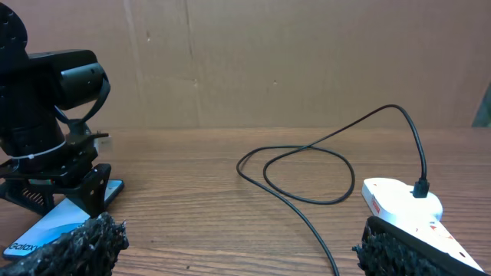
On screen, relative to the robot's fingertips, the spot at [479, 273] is lower.
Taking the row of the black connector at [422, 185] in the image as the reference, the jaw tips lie below it.
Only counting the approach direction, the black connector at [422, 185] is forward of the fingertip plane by 17 cm.
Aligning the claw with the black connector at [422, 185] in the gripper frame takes 21 cm right and 10 cm down.
